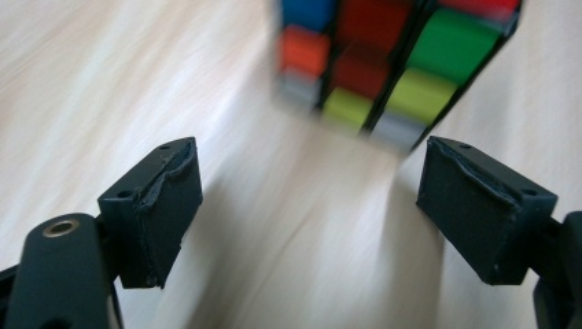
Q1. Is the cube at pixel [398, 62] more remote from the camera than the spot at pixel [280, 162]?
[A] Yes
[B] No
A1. B

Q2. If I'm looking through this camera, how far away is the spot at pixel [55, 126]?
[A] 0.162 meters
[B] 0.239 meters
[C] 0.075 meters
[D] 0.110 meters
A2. D

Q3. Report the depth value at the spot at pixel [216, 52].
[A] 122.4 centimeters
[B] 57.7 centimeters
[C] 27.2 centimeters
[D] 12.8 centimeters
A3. D

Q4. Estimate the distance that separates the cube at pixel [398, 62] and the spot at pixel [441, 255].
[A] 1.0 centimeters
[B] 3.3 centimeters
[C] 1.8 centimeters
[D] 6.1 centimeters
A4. D

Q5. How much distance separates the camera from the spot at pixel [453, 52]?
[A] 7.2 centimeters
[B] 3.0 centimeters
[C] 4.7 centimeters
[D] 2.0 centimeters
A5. A

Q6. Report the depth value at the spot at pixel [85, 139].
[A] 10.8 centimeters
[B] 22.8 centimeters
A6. A

